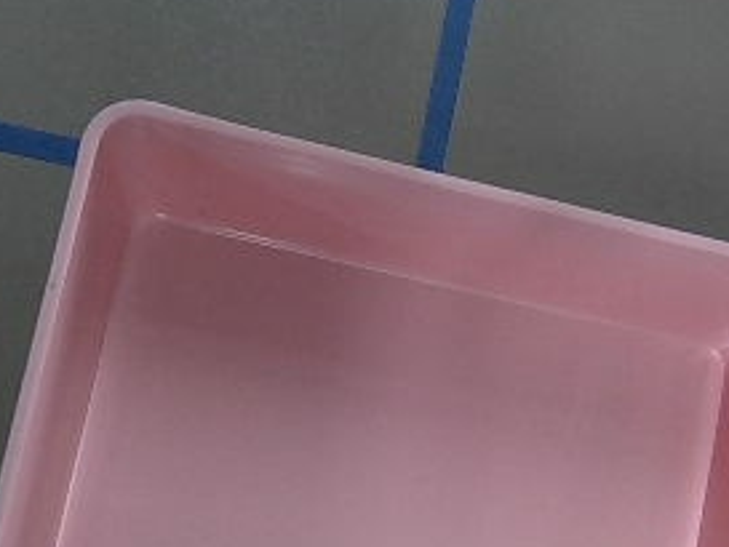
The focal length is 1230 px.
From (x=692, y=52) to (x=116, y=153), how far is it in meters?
0.236

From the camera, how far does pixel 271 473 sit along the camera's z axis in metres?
0.424

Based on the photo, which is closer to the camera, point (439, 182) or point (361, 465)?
point (439, 182)

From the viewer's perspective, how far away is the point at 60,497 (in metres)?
0.400

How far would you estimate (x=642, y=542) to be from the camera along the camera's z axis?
0.442m

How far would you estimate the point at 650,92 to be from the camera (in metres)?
0.469

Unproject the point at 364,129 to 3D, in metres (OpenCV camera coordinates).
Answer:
(0.000, -0.052, 0.449)

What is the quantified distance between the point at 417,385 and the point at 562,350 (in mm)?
55

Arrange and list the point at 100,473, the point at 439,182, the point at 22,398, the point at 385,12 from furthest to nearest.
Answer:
1. the point at 385,12
2. the point at 100,473
3. the point at 439,182
4. the point at 22,398

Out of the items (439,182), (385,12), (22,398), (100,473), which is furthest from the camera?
(385,12)

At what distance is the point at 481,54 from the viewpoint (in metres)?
0.461

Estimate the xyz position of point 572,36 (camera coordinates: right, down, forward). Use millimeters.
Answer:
(78, -89, 468)

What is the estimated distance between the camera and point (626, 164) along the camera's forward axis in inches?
18.26

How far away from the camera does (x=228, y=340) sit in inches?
16.87

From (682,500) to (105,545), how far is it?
206 millimetres

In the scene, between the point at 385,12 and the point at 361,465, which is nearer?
the point at 361,465

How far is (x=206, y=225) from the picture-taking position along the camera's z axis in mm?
430

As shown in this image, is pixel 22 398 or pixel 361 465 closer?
pixel 22 398

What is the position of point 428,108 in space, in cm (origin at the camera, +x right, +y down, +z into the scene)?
(2.3, -6.0, 45.5)

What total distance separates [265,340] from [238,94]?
0.089 m

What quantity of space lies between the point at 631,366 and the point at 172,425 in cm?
16.7

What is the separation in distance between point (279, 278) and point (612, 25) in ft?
0.525

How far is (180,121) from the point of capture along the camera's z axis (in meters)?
0.334
